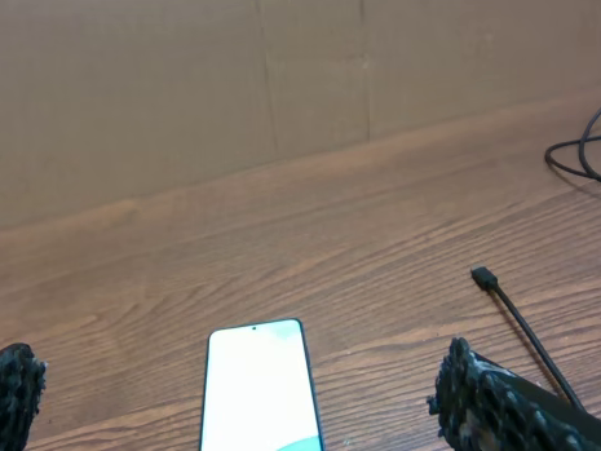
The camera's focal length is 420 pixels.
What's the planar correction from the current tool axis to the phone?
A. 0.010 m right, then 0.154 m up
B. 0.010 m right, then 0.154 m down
B
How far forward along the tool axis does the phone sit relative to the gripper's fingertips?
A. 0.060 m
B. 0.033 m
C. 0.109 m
C
